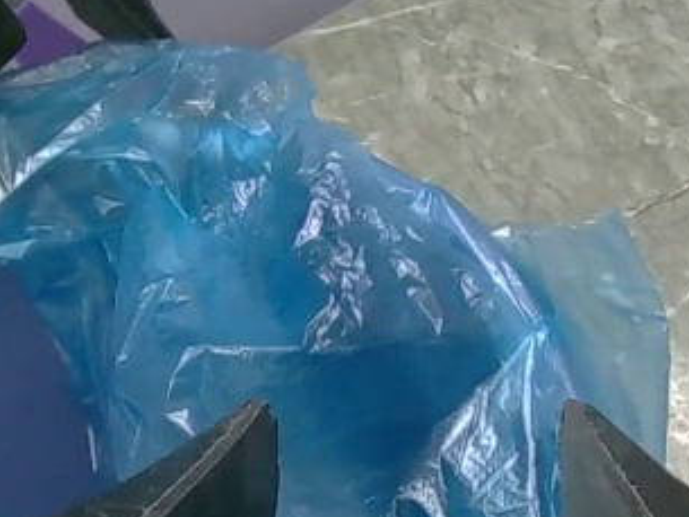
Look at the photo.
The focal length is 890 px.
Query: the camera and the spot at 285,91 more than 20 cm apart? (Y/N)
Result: Y
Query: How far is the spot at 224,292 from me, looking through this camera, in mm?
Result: 218 mm
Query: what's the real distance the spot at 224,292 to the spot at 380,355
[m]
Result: 0.047 m
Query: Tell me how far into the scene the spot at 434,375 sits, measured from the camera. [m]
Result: 0.182 m
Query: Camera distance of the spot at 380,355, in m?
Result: 0.190 m
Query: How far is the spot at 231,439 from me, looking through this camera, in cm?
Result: 12.5 cm
